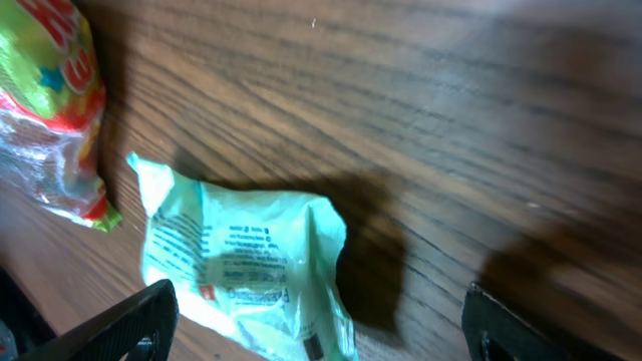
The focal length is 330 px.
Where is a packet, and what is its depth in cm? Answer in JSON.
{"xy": [244, 247], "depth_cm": 11.3}
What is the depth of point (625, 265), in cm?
8.0
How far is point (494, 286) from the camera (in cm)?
9.8
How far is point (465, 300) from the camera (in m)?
0.09
